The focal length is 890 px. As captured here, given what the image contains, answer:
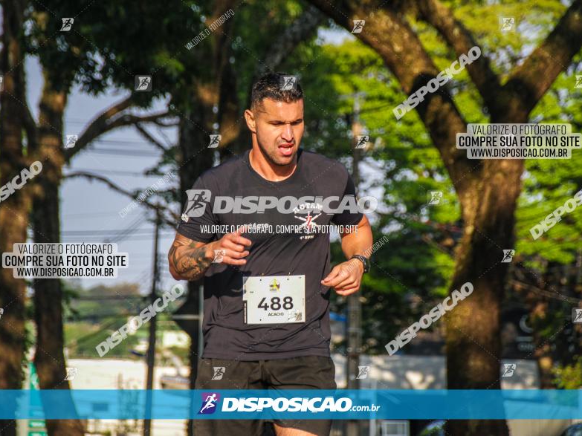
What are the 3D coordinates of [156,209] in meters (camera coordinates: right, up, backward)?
(-2.54, 0.17, -16.77)

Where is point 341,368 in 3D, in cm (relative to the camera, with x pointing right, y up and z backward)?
(179, -530, -3136)

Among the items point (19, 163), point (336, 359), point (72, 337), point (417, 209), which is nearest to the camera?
point (19, 163)

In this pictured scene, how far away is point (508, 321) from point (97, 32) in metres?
28.7

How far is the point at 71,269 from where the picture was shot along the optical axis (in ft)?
32.7

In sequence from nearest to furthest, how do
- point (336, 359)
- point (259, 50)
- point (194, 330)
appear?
1. point (194, 330)
2. point (259, 50)
3. point (336, 359)

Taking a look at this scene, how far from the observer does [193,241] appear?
475cm

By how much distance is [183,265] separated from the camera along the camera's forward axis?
15.1 feet

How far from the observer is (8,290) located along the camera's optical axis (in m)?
12.7

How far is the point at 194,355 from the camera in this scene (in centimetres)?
1190

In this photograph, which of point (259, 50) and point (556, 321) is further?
point (556, 321)

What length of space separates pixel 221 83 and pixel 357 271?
9906mm

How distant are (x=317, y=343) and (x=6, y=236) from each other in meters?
9.27

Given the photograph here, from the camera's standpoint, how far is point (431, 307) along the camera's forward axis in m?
25.3

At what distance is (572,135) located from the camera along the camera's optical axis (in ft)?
35.3

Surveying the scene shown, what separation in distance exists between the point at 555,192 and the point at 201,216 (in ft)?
65.1

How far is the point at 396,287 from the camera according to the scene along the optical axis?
26525mm

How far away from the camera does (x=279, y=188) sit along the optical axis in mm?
4781

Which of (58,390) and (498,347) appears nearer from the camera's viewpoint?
(498,347)

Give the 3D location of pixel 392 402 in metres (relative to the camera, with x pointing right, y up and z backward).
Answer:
(1.07, -1.93, -9.30)

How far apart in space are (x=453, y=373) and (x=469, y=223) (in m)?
1.57

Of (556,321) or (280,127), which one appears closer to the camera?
(280,127)

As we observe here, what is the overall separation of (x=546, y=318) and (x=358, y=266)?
75.9 feet
